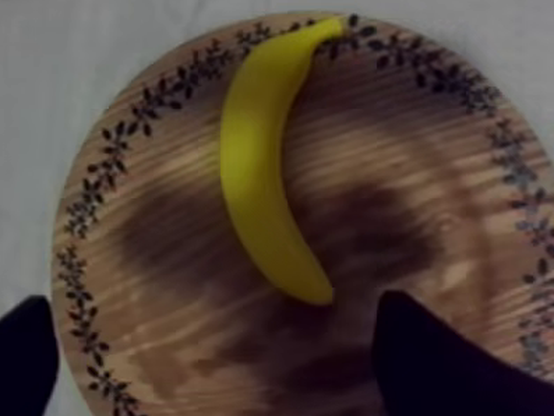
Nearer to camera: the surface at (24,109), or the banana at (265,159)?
The banana at (265,159)

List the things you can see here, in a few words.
Banana, round wooden plate, pale surface, dark gripper fingers

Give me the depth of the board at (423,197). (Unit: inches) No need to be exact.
11 inches

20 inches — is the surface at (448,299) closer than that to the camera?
Yes

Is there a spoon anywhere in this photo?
No, there is no spoon in view.

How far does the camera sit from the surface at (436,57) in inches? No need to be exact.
11 inches

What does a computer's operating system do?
It manages the computer's hardware and lets other programs run on it.

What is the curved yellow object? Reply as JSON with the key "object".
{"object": "banana"}

